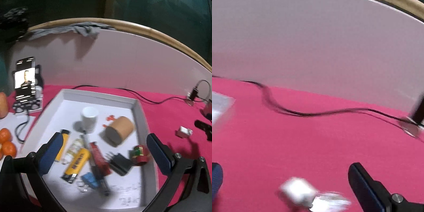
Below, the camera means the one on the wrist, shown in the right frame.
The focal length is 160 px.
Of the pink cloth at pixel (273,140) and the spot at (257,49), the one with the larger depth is the spot at (257,49).
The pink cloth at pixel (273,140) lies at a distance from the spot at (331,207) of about 14.1 cm.
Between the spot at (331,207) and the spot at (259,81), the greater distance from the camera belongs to the spot at (259,81).
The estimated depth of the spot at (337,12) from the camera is 30.4 cm.
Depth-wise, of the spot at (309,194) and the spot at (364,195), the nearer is the spot at (364,195).
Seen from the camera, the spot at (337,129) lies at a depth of 30.7 cm.
